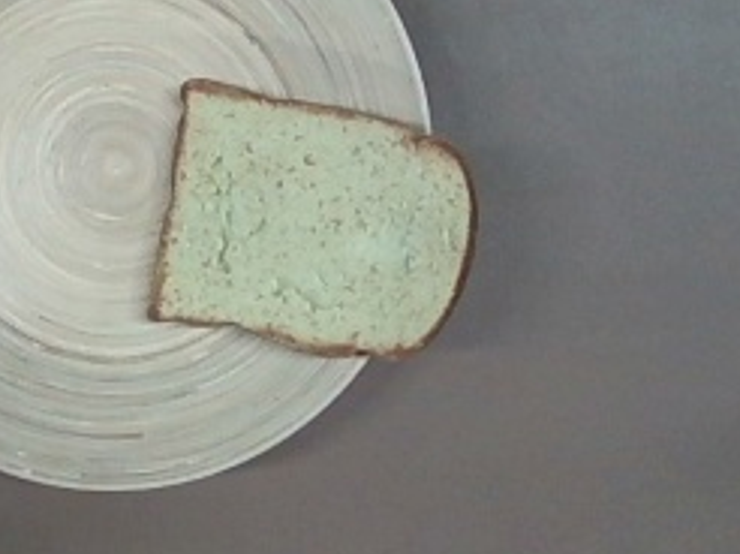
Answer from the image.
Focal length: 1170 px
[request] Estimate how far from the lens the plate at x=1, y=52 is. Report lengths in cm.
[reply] 55.5 cm
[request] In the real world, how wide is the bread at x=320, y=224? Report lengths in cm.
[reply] 13.9 cm
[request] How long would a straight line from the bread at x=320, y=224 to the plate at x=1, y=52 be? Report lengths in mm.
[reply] 173 mm
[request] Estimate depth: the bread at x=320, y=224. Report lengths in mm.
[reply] 527 mm
